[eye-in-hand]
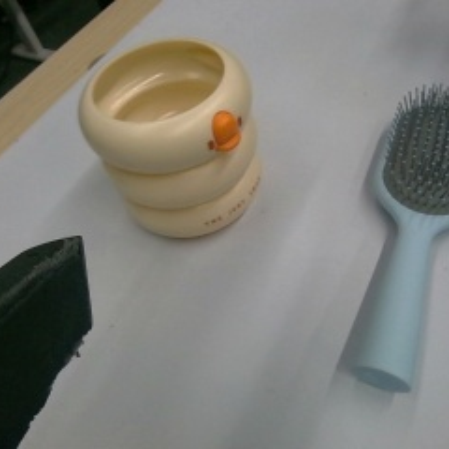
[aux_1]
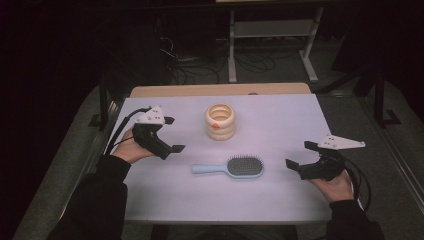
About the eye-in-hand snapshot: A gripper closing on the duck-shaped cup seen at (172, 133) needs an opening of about 9.6 cm.
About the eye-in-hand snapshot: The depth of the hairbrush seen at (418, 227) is 24.9 cm.
